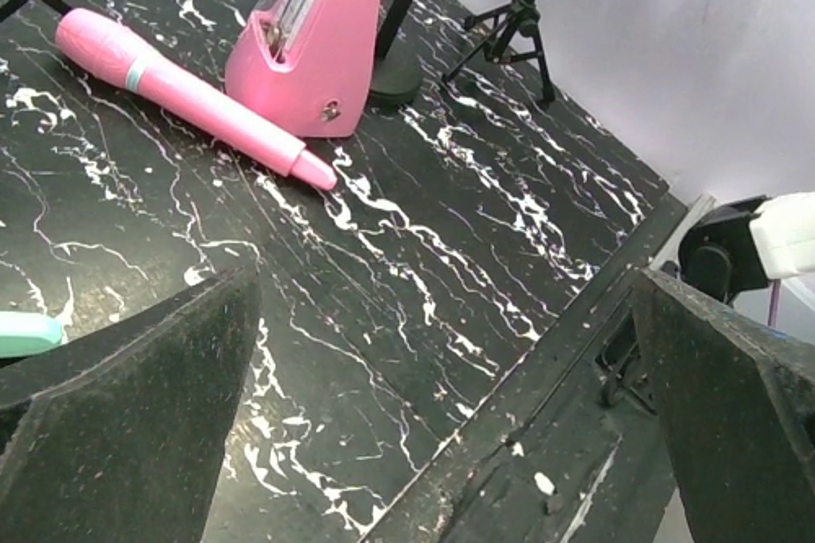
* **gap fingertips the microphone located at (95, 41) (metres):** 0.442
